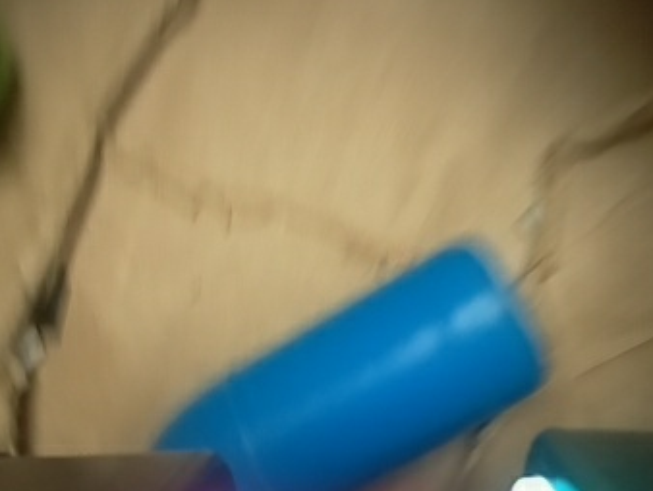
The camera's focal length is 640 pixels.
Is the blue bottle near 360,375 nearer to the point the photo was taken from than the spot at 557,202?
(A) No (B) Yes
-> (B)
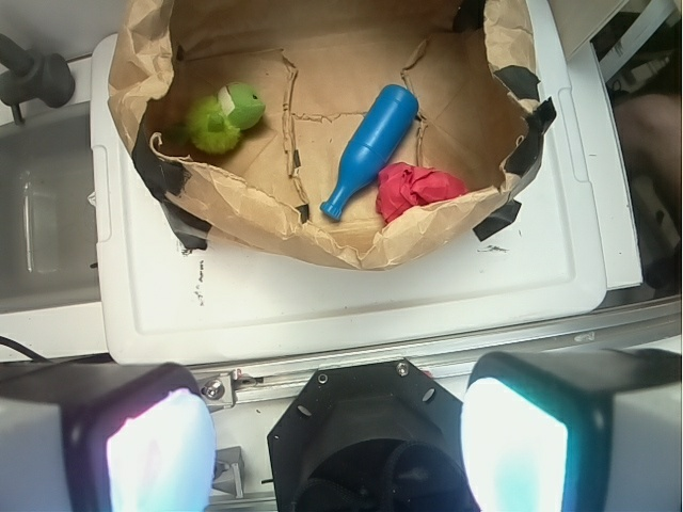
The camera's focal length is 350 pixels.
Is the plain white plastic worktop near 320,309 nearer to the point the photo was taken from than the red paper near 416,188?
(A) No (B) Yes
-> (A)
